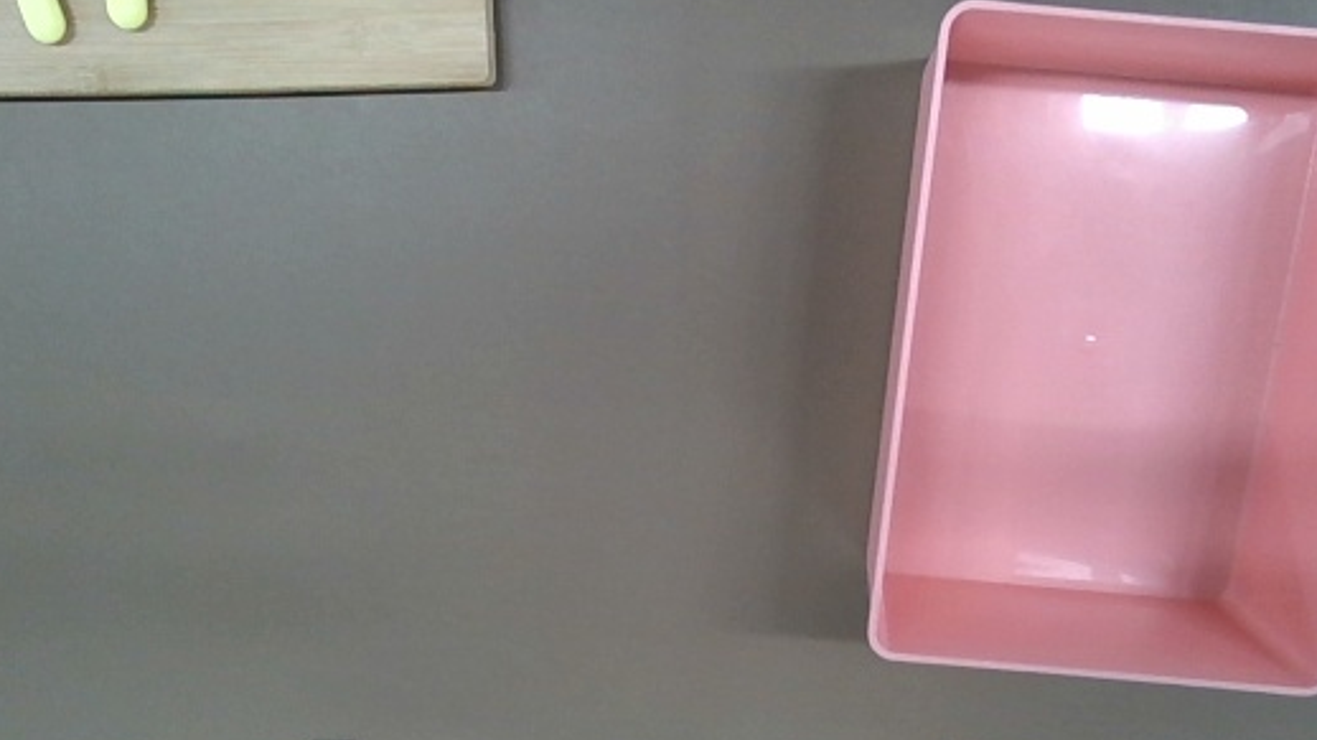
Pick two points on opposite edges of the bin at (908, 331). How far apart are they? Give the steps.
Physical span ≈ 32.2 cm
Edges: (1136, 681), (1200, 20)
Span in the image = √((1200 − 1136)² + (681 − 20)²) = 664 px
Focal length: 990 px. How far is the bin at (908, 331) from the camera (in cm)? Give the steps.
Depth = focal length × physical span / span in the image = 990 × 32.2 / 664 = 48.0 cm
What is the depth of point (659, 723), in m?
0.625
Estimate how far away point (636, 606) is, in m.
0.610
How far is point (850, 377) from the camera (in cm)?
57.7
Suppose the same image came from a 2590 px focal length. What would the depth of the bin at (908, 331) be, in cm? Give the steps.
Depth = focal length × physical span / span in the image = 2590 × 32.2 / 664 = 125.6 cm
